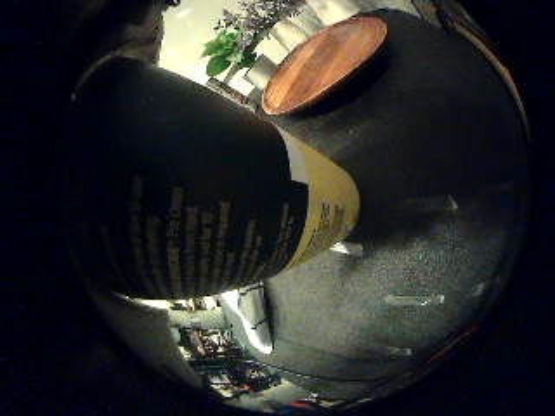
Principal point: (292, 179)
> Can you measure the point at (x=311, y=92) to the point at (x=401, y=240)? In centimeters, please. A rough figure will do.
~17 cm
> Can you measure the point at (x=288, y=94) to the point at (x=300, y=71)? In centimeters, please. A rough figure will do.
~5 cm
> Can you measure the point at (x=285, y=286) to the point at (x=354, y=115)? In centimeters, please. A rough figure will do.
~22 cm
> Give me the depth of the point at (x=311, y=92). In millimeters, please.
Depth: 140 mm.
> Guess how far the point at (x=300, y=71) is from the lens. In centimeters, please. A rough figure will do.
About 18 cm.
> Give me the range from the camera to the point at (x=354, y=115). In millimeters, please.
131 mm from the camera.
